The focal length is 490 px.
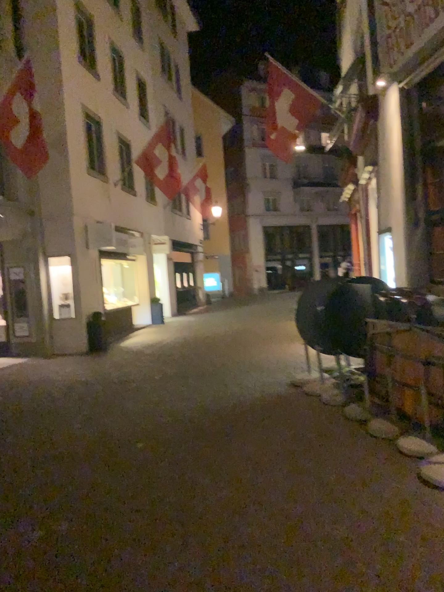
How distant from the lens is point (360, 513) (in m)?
2.80

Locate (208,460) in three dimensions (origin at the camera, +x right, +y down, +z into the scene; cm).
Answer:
(-10, 133, 385)

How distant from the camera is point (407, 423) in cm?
386

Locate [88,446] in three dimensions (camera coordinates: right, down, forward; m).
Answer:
(-1.23, 1.45, 4.56)

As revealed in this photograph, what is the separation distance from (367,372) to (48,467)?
3013mm

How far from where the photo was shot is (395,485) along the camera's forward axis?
3.07 metres

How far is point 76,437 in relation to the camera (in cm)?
487

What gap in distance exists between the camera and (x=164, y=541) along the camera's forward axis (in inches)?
111

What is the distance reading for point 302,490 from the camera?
3170 mm

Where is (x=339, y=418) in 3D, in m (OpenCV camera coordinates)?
(1.06, 1.14, 4.38)

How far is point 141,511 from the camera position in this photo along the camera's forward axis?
318 cm

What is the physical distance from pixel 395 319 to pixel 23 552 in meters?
3.43

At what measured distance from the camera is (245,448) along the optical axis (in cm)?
400

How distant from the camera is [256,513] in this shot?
2959mm
